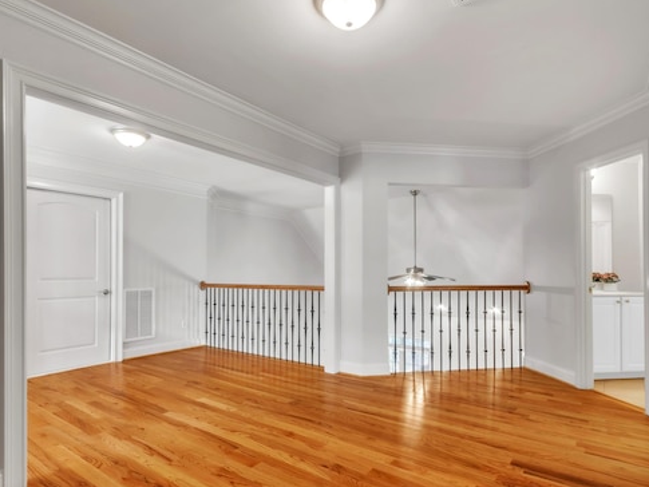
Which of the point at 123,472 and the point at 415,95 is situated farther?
the point at 415,95

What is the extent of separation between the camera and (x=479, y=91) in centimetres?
288

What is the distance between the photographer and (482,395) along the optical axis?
3.28 meters

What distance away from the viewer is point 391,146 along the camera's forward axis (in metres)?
4.07

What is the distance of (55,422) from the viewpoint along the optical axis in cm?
270

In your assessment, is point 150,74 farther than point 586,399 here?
No

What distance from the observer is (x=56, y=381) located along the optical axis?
12.2ft

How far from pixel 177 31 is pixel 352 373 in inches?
128

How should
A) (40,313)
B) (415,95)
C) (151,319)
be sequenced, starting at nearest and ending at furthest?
(415,95), (40,313), (151,319)

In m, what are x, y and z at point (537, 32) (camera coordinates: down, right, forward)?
(-1.14, 1.16, 2.15)

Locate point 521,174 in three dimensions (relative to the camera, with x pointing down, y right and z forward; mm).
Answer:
(-749, 2159, 4283)

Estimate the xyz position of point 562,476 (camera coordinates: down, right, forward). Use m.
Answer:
(1.21, 1.23, 1.96)

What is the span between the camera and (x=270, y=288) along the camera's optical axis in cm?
482

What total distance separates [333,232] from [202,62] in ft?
6.90

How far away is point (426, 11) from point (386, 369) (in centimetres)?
315

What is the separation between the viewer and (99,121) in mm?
3237

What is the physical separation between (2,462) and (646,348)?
409 cm

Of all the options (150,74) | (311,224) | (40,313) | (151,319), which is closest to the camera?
(150,74)

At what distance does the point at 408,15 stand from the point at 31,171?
386 centimetres

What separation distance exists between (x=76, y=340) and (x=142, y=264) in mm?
1125

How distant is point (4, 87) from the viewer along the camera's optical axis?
1.84m

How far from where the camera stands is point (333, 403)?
122 inches
